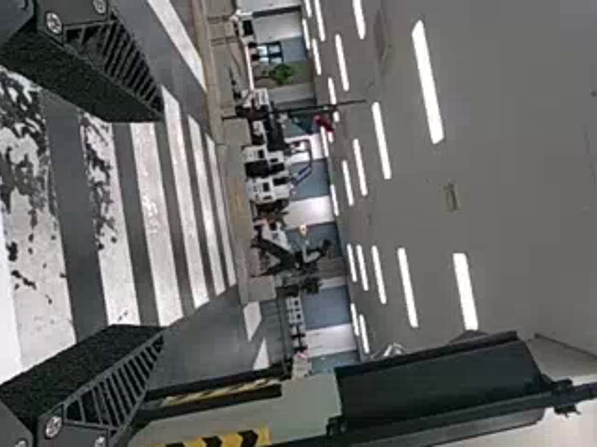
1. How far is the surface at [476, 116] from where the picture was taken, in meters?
3.248 m
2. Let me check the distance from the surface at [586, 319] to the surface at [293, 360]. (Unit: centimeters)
1144.5 cm
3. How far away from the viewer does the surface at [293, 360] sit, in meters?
12.937 m
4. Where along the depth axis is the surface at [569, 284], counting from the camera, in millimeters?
2402 mm
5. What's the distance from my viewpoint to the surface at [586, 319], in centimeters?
230.2 cm
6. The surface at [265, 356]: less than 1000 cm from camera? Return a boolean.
true
